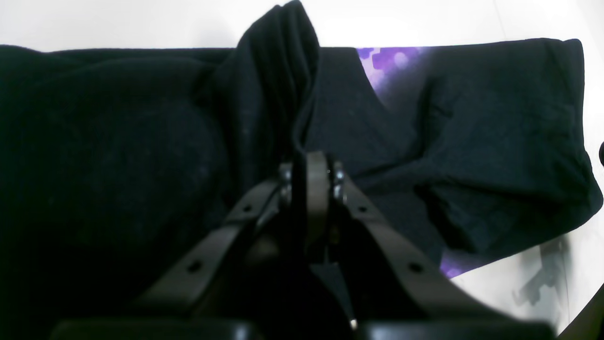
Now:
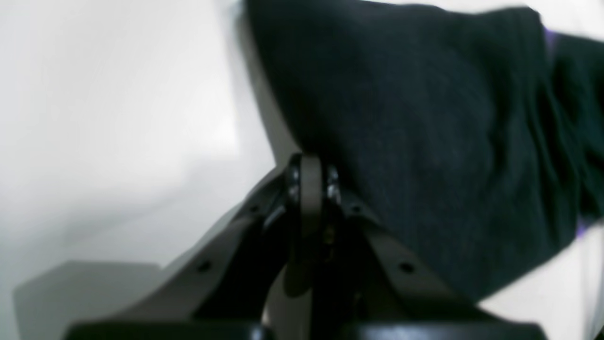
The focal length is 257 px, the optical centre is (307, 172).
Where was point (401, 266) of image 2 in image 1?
on the gripper
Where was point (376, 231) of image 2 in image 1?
on the gripper
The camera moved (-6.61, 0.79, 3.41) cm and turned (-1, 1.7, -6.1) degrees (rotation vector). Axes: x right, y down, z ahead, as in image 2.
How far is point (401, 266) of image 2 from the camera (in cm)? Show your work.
Match in image 1: it moves with the camera, so can't triangulate
Depth ≈ 6.4 cm
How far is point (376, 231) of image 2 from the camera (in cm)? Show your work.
Match in image 1: it moves with the camera, so can't triangulate
Depth ≈ 7.7 cm
